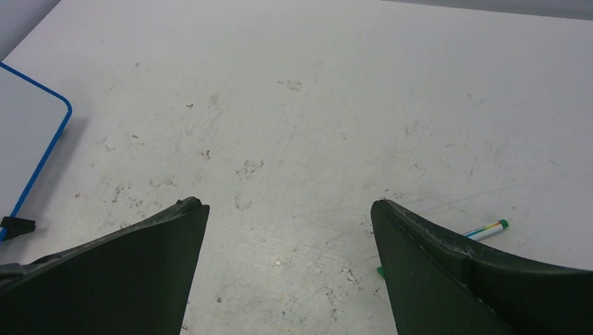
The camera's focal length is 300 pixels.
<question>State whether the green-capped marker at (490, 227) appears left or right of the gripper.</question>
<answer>right</answer>
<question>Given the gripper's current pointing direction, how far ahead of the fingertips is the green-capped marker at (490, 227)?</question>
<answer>about 7 cm</answer>
